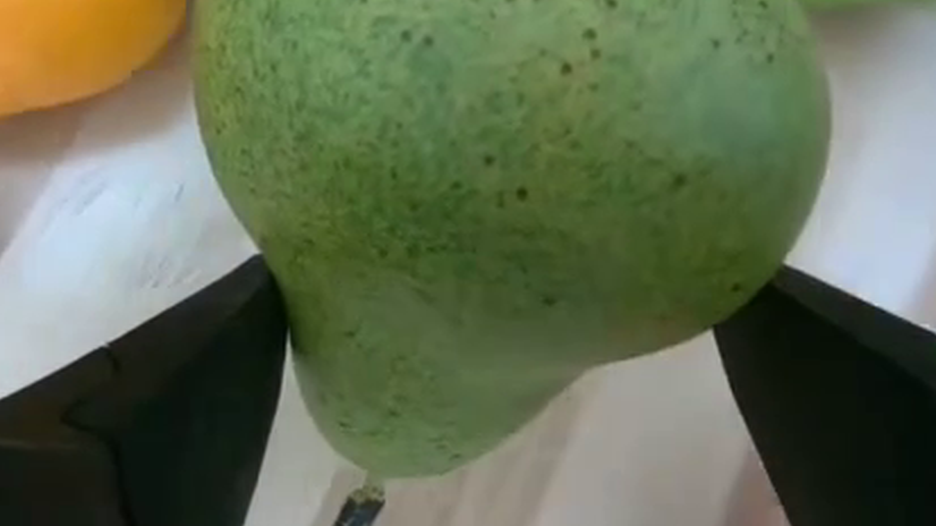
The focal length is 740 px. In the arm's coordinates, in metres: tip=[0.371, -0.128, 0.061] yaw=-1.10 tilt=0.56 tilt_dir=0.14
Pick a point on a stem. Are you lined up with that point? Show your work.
Stem: pixel (354, 518)
Where the gripper would land: (495, 287)
Error right in the picture ≈ -0.014 m
Error up in the picture ≈ -0.050 m
Picture right, in the arm's axes = (cos(yaw), sin(yaw)) = (cos(-1.10), sin(-1.10)) = (0.454, -0.891)
Picture up, in the arm's axes = (-sin(yaw), cos(yaw)) = (0.891, 0.454)
Move = error right · picture right + error up · picture up = -0.014 · (0.454, -0.891) + (-0.050) · (0.891, 0.454) = (-0.051, -0.010) m
Target = tip + move = (0.371, -0.128) + (-0.051, -0.010) = (0.320, -0.138) m
Distance to move = √((-0.051)² + (-0.010)²) = 0.052 m
Lined up (within 0.02 m)? 0.052 ≥ 0.02, so no
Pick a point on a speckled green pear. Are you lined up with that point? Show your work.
Speckled green pear: pixel (511, 105)
Where the gripper would land: (495, 287)
Error right in the picture ≈ -0.012 m, after correcting for the viewing angle (in raw pixels, the point is right of the landing spot)
Error up in the picture ≈ 0.015 m
Picture right, in the arm's axes = (cos(yaw), sin(yaw)) = (cos(-1.10), sin(-1.10)) = (0.454, -0.891)
Picture up, in the arm's axes = (-sin(yaw), cos(yaw)) = (0.891, 0.454)
Move = error right · picture right + error up · picture up = -0.012 · (0.454, -0.891) + 0.015 · (0.891, 0.454) = (0.008, 0.018) m
Target = tip + move = (0.371, -0.128) + (0.008, 0.018) = (0.379, -0.110) m
Distance to move = √(0.008² + 0.018²) = 0.01970 m
Lined up (within 0.02 m)? 0.01970 < 0.02, so yes
